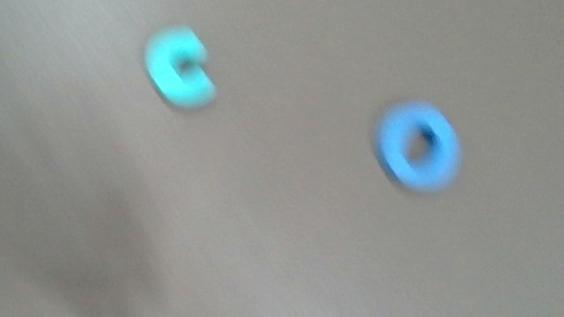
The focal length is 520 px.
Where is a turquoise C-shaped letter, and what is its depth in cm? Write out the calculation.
Location: (175, 56)
Edge pixels: (169, 28), (187, 106)
Size in the image = √((187 - 169)² + (106 - 28)²) = 80 px
True size ≈ 3.1 cm
Depth = focal length · true size / size in the image = 520 · 3.1 / 80 = 20.1 cm
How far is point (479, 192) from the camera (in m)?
0.22
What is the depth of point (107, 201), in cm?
20.0
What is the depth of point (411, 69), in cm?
21.5
